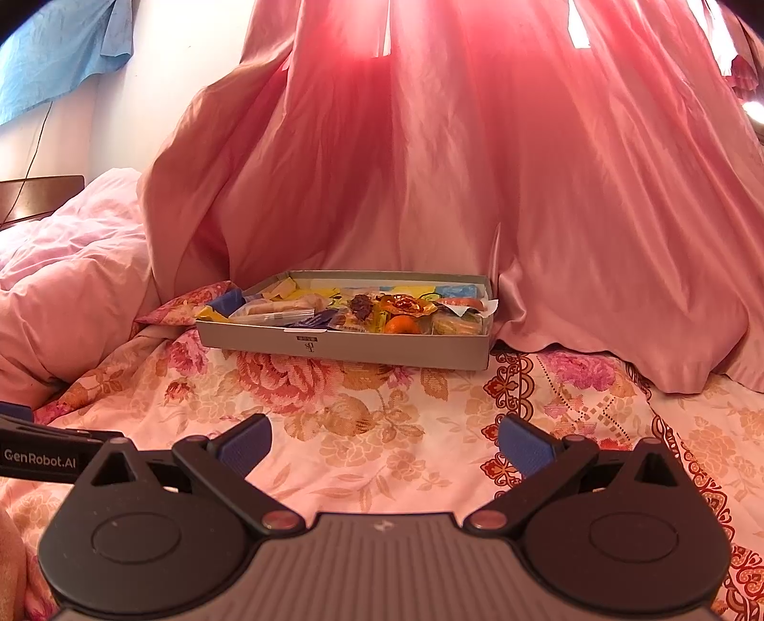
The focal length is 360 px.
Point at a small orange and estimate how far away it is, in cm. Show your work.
Position in the image: (402, 325)
Endpoints: (385, 324), (418, 325)
Span in the image = √((418 − 385)² + (325 − 324)²) = 33 px
Actual span ≈ 3.2 cm
Depth = focal length × actual span / span in the image = 360 × 3.2 / 33 = 34.9 cm
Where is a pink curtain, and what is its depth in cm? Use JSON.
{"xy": [430, 167], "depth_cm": 51.8}
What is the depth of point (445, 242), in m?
0.554
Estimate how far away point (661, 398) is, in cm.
33.5
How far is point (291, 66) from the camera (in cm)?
45.8
